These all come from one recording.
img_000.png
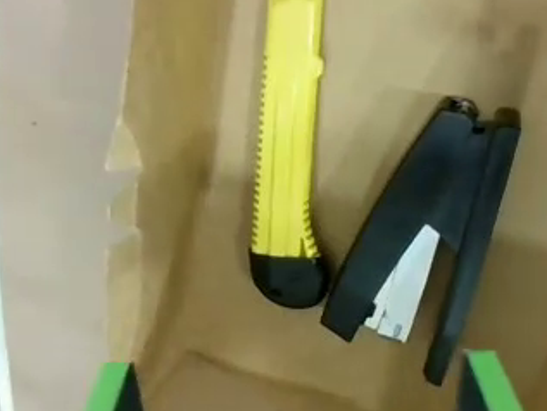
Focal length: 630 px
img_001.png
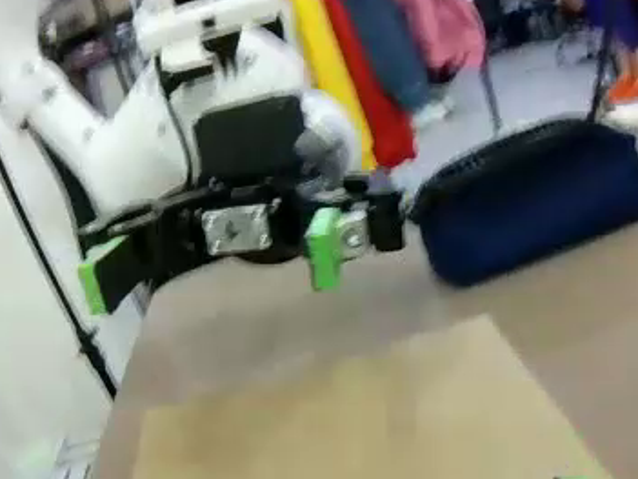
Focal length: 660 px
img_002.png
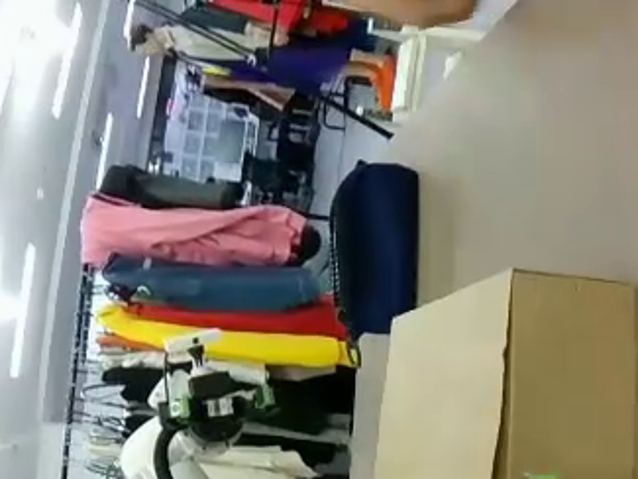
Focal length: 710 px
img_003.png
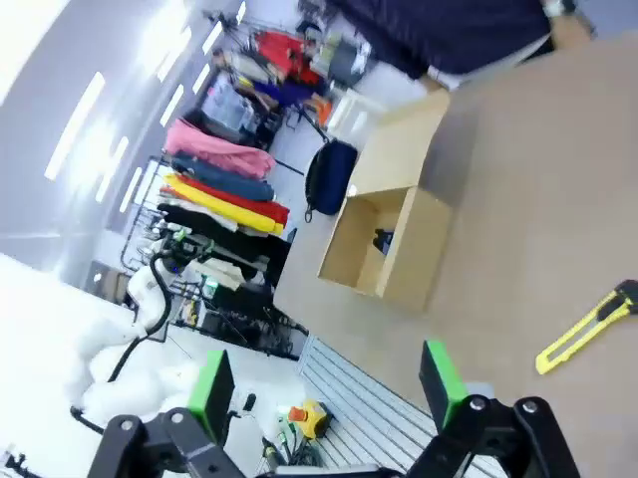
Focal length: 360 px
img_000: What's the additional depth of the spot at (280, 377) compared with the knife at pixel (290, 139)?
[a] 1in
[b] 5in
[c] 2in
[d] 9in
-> c
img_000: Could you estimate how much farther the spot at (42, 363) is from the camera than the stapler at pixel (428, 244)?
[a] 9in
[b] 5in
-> b
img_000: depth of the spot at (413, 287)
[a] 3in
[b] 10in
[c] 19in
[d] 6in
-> b
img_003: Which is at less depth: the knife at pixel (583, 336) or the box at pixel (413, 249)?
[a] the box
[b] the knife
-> b
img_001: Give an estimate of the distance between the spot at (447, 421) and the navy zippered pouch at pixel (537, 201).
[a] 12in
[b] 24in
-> a
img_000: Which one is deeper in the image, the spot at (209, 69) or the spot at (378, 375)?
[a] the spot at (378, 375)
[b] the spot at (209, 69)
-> a
